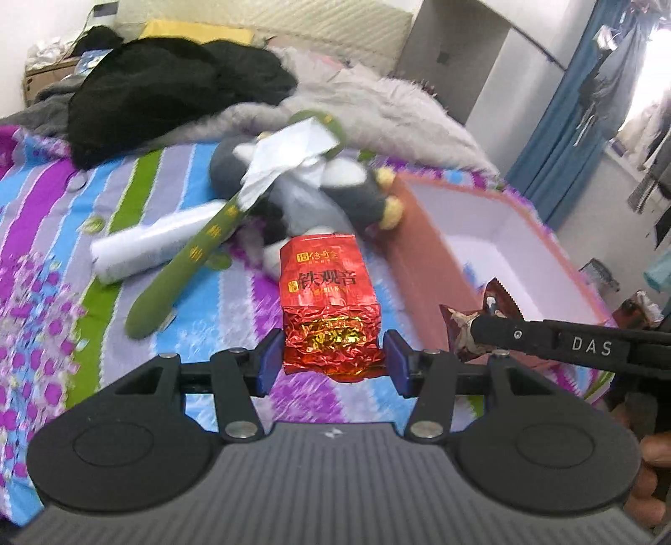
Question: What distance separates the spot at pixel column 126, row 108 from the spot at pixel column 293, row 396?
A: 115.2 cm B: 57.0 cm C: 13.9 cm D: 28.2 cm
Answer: B

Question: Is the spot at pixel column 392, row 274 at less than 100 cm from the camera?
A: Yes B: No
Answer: A

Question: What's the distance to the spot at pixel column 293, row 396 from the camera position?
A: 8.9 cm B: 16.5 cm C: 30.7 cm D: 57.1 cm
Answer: C

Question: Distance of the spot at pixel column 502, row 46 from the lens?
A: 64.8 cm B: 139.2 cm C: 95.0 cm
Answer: B

